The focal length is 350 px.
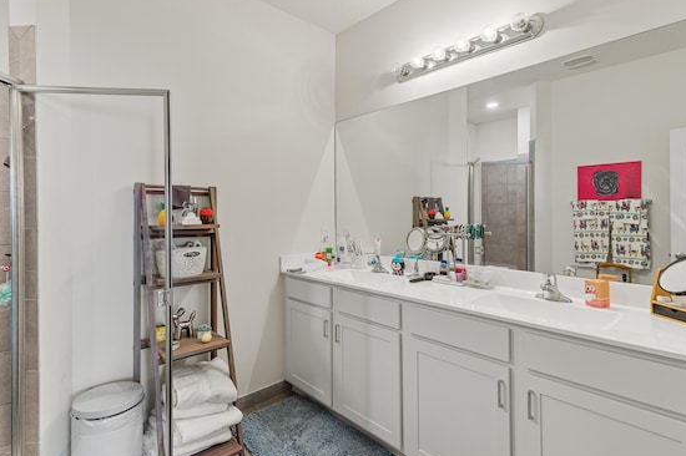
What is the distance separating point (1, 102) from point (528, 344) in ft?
7.48

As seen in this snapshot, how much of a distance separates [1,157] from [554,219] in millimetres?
2469

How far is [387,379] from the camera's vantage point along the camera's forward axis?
1827 millimetres

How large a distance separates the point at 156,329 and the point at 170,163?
764 millimetres

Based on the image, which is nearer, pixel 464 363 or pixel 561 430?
pixel 561 430

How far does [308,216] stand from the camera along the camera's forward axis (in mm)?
2643

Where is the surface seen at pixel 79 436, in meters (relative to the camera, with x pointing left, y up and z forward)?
(1.10, -0.87, 1.46)

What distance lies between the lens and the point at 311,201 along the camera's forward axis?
2.66m

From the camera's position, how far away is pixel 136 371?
166cm

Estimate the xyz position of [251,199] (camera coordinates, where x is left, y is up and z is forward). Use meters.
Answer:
(0.61, 0.19, 2.30)

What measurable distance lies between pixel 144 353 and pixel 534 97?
2299 millimetres

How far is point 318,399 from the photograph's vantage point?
2.23 metres

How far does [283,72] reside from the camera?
247cm

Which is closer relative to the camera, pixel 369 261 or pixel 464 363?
pixel 464 363

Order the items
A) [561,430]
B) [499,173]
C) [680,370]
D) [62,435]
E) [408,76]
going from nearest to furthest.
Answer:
[680,370] → [561,430] → [62,435] → [499,173] → [408,76]

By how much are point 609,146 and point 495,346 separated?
1.04 metres

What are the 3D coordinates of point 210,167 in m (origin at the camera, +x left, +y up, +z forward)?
(0.81, 0.37, 2.11)

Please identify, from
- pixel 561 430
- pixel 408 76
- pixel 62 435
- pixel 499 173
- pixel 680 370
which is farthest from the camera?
pixel 408 76

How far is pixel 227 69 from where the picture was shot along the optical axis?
218 centimetres

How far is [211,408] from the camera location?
5.75 ft

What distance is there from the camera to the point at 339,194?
280cm

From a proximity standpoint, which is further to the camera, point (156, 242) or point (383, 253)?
point (383, 253)

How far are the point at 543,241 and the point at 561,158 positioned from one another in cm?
41
